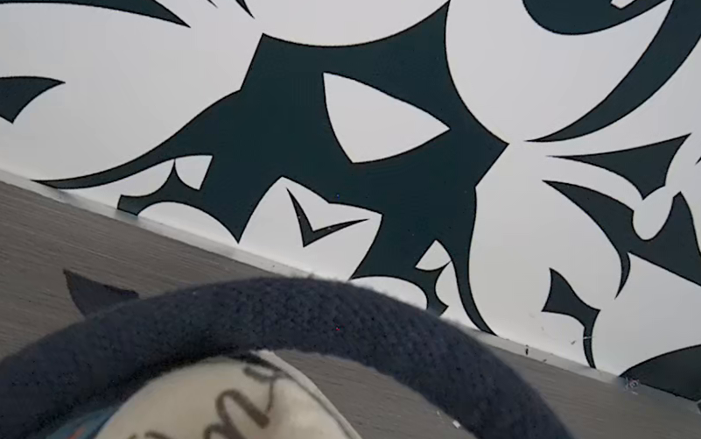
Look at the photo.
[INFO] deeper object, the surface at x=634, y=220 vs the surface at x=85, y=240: the surface at x=634, y=220
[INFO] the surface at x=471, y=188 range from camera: 0.568 meters
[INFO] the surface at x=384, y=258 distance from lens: 0.603 meters
